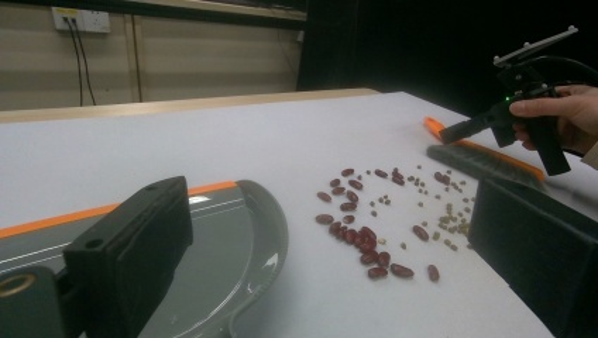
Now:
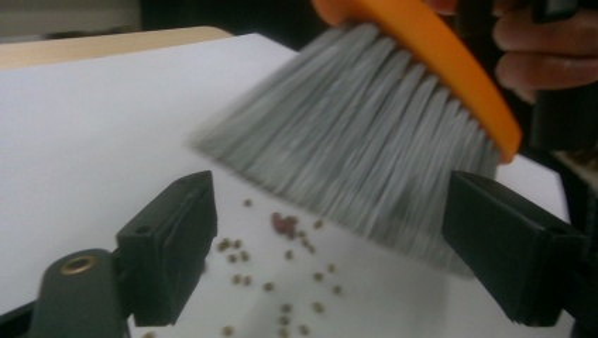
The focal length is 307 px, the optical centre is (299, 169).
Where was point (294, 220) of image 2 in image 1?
[448, 177]
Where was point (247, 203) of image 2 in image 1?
[419, 167]
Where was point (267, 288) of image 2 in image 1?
[437, 197]
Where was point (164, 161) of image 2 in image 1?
[369, 144]
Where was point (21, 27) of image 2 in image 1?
[223, 96]
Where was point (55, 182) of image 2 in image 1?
[325, 144]
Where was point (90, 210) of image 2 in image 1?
[344, 155]
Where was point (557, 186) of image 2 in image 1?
out of view
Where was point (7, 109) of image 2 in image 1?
[293, 116]
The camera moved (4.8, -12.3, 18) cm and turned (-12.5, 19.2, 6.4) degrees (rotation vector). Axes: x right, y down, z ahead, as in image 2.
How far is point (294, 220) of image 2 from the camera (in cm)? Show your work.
In image 1: (448, 177)
Lens distortion: small
Corrected for the turn = (448, 177) rotated by (12.5, -19.2, -6.4) degrees = (333, 101)
Parallax in y = 101 − 220 = -119 px
Pixels from centre = 101 − 169 = -68 px
Depth = (focal length × move down − pixels from centre × move ahead) ÷ parallax = (307 × (-12.3) − (-68) × 18) ÷ (-119) = (-3776.1 − (-1224)) ÷ (-119) = -2552.1 ÷ (-119) = 21.4 cm
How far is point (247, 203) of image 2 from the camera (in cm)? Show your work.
In image 1: (419, 167)
Lens distortion: small
Corrected for the turn = (419, 167) rotated by (12.5, -19.2, -6.4) degrees = (307, 93)
Parallax in y = 93 − 203 = -110 px
Pixels from centre = 93 − 169 = -76 px
Depth = (focal length × move down − pixels from centre × move ahead) ÷ parallax = (307 × (-12.3) − (-76) × 18) ÷ (-110) = (-3776.1 − (-1368)) ÷ (-110) = -2408.1 ÷ (-110) = 21.9 cm
